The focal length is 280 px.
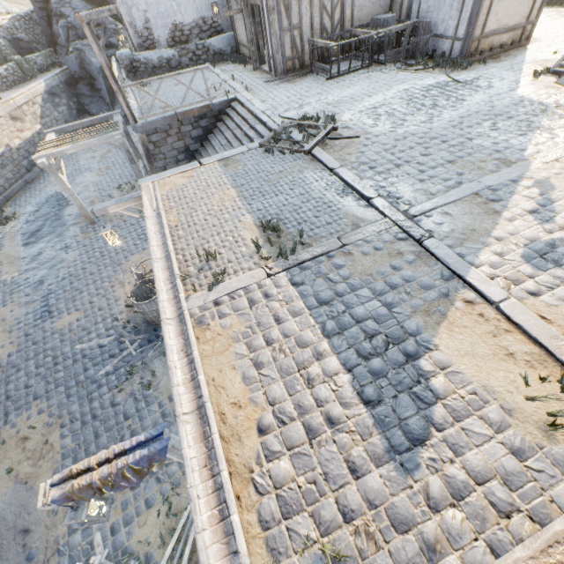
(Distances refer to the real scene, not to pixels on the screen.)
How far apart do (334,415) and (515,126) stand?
26.4 feet

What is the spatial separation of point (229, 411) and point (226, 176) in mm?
5641

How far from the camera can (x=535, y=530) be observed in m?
2.40

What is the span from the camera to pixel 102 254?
11.0m

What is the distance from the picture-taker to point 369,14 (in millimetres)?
11375

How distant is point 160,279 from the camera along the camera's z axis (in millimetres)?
4875

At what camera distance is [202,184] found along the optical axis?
6.97 metres

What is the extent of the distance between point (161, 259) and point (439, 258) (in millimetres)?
4773

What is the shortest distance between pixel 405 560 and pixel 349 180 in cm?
587

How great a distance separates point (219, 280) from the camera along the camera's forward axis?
4762mm

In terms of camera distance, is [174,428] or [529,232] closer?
[529,232]

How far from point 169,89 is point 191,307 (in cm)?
1299

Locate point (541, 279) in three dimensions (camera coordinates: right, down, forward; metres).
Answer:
(3.64, -0.03, 3.95)

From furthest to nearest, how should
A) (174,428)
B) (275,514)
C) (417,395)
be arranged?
(174,428) → (417,395) → (275,514)

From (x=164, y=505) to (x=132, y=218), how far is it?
10743 mm

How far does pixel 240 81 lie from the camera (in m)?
12.2

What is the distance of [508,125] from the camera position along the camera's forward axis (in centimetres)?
680

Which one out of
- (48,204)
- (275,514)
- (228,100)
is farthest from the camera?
(48,204)

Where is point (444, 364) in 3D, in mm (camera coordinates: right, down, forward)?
(1950, 988, 3383)

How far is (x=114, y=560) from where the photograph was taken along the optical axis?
5.14 m

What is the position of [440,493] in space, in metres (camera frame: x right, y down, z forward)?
(1.47, 1.98, 2.63)

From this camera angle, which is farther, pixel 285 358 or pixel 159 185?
pixel 159 185

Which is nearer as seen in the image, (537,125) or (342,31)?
(537,125)
